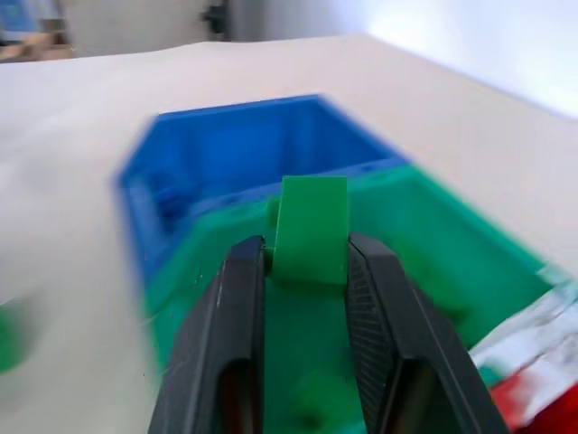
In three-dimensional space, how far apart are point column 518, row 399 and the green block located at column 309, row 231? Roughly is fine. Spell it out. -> ten centimetres
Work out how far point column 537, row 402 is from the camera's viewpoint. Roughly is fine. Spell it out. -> twelve centimetres
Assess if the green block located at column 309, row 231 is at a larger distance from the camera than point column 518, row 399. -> no
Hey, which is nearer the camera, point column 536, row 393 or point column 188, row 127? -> point column 536, row 393
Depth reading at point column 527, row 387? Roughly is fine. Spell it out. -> twelve centimetres
